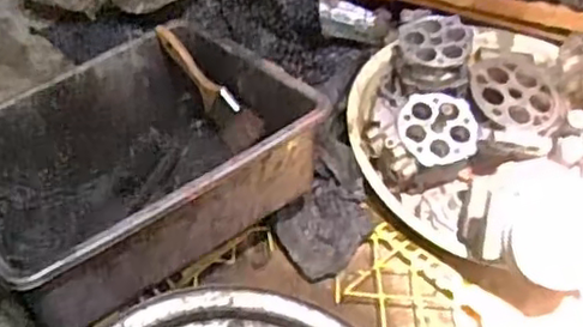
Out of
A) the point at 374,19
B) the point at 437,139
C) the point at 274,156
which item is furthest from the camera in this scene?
the point at 374,19

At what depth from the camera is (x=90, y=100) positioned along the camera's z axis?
0.933 m

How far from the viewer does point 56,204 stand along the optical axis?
875 mm

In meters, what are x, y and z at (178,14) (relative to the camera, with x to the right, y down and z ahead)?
(-0.162, -0.212, 1.065)

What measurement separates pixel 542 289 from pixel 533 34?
356mm

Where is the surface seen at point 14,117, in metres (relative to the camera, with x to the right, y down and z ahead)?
(-0.334, -0.055, 0.887)

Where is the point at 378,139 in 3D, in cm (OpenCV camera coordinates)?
(10.2, -2.9, 92.5)

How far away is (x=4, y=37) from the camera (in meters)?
1.074

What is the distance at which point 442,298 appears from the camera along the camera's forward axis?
0.895 m

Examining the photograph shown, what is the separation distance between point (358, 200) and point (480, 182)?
5.63 inches

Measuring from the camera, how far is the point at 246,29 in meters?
1.053

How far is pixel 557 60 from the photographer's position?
1.081 metres

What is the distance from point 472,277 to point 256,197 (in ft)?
0.918

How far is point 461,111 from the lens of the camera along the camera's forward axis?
93.5cm

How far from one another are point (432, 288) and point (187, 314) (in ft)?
1.042

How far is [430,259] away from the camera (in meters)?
0.924

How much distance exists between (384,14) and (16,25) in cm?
53.6

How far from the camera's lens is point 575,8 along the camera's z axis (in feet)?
3.373

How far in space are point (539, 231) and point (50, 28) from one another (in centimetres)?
71.9

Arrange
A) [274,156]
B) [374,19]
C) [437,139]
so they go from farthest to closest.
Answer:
[374,19] → [437,139] → [274,156]

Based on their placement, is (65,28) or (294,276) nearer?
(294,276)
